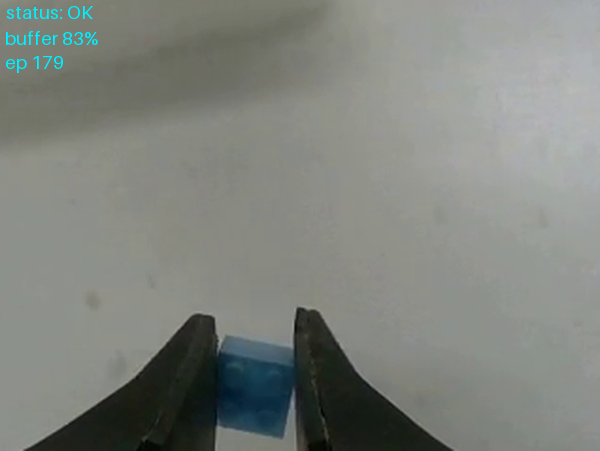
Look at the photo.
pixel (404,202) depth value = 25.2 cm
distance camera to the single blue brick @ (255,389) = 14.2 cm
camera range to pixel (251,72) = 26.5 cm
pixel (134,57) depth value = 26.9 cm
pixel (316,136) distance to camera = 25.9 cm
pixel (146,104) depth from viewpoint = 27.3 cm
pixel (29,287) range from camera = 28.1 cm
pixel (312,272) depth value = 25.8 cm
